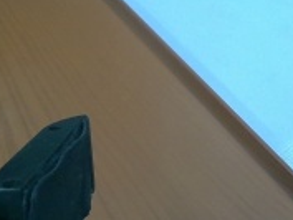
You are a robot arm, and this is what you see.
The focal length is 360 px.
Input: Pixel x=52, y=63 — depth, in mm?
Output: 289 millimeters
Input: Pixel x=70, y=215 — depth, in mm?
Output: 79 millimeters
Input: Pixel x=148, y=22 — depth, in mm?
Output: 316 millimeters
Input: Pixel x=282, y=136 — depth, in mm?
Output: 237 millimeters
